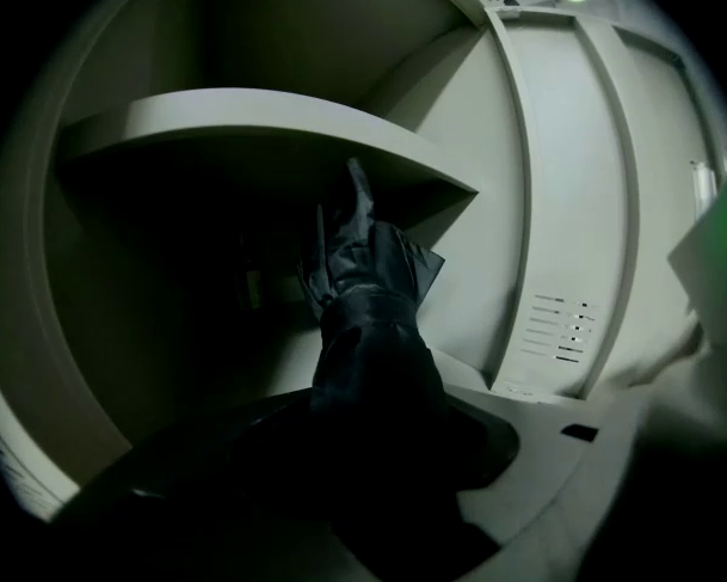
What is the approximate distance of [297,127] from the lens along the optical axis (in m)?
0.060

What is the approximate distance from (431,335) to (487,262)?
122mm

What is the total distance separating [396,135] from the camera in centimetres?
8.5

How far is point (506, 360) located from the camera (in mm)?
140

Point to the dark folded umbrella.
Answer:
[369,324]

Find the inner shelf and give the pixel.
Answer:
(260, 114)

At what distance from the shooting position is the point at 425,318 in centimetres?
24.0

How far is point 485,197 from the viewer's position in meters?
0.144

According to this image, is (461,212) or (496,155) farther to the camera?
(461,212)

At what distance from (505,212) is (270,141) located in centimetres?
18.6

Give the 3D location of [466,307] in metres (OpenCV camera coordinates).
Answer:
(0.115, 0.019, 0.184)

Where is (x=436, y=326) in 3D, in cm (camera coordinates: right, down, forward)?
(9.6, 4.7, 22.5)

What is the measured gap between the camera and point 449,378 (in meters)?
0.172

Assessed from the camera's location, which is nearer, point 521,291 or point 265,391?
point 521,291

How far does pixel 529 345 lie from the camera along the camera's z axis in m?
0.132

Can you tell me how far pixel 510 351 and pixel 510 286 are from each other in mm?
63

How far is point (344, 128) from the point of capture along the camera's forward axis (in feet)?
0.230

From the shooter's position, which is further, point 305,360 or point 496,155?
point 305,360
